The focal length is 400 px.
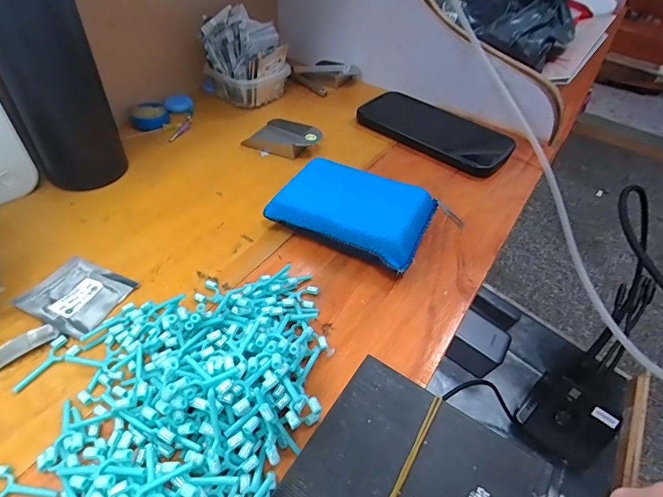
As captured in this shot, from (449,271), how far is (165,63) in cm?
37.2

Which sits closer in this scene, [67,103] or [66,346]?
[66,346]

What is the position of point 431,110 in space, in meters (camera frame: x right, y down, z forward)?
(0.114, -0.157, 0.452)

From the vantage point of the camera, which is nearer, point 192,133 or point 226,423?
point 226,423

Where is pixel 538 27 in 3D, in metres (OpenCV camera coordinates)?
(0.272, -0.291, 0.523)

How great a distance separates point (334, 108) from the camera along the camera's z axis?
0.470 metres

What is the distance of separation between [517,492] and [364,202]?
0.642 ft

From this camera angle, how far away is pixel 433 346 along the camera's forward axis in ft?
0.815

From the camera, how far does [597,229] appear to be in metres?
1.610

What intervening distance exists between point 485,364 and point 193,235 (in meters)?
0.385

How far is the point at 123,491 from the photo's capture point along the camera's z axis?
0.168 meters

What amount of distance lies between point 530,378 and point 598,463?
0.404ft

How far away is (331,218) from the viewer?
283 millimetres

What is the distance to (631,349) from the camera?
0.327 metres

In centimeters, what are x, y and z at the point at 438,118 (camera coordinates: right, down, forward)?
(12.2, -14.8, 45.3)

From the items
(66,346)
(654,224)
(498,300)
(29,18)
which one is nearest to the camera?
(66,346)

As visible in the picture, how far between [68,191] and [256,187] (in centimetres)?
15.4

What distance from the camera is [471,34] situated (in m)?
0.406

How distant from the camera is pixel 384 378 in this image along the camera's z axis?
0.227m

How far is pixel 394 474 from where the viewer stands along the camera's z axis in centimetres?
19.2

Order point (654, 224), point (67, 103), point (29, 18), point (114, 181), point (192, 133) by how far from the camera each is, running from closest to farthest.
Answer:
point (29, 18), point (67, 103), point (114, 181), point (192, 133), point (654, 224)

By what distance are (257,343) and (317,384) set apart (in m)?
0.042

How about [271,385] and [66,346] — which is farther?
[66,346]
